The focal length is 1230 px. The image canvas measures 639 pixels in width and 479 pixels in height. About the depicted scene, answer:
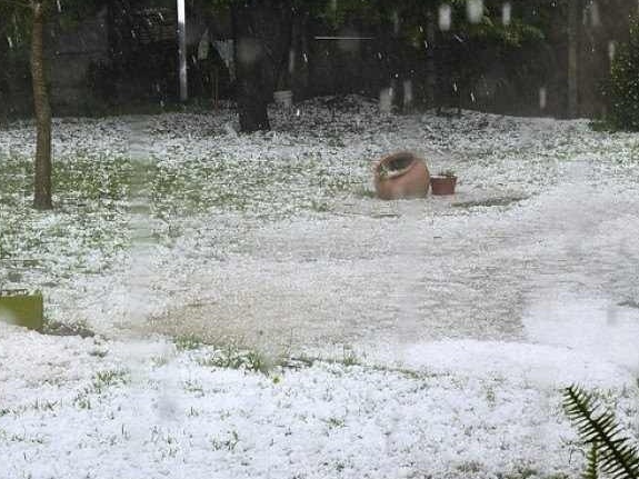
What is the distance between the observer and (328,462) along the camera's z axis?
16.8 feet

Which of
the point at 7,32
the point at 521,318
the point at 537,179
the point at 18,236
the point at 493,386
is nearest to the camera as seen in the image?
the point at 493,386

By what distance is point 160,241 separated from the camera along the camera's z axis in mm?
10955

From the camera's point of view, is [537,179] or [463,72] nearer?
[537,179]

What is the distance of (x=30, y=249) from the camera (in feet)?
34.7

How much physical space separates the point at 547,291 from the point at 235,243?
3249 mm

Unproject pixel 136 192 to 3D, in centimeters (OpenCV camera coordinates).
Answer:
(-210, -54, 1401)

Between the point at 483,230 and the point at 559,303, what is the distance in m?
3.21

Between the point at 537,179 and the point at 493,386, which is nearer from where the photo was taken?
the point at 493,386

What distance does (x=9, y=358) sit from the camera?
22.9 ft

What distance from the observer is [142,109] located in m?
22.6

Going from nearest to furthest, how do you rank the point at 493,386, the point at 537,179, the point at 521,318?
the point at 493,386
the point at 521,318
the point at 537,179

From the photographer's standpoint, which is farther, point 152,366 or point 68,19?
point 68,19

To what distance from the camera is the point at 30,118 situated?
21898 mm

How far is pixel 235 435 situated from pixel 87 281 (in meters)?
4.08

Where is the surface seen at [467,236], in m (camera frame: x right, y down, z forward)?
(1.34, -0.03, 11.17)

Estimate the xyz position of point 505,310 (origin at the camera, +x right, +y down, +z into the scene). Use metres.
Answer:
(1.22, 0.47, 8.12)

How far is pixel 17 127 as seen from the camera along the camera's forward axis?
2117 cm

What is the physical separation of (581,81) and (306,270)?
43.9 ft

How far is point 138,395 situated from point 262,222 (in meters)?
6.01

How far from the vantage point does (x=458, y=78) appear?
22236 millimetres

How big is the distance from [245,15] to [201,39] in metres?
1.84

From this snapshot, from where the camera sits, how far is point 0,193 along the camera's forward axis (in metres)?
13.8
